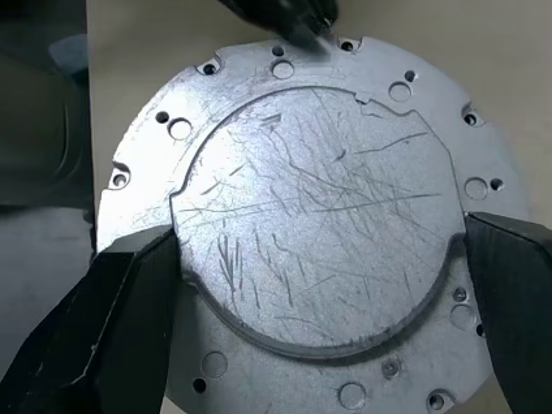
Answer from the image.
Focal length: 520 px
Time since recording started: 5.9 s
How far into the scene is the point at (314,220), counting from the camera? That's 3.9 inches.
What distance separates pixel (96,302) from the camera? Maybe 2.7 inches.
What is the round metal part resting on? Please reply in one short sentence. The round metal part is resting on a flat tan surface.
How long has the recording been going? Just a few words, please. 5.9 seconds
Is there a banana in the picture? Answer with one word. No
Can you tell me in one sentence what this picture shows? A scratched, round silver metal part with holes around its rim sits on a tan surface, with dark gripper fingers on either side.
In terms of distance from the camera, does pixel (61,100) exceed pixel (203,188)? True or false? true
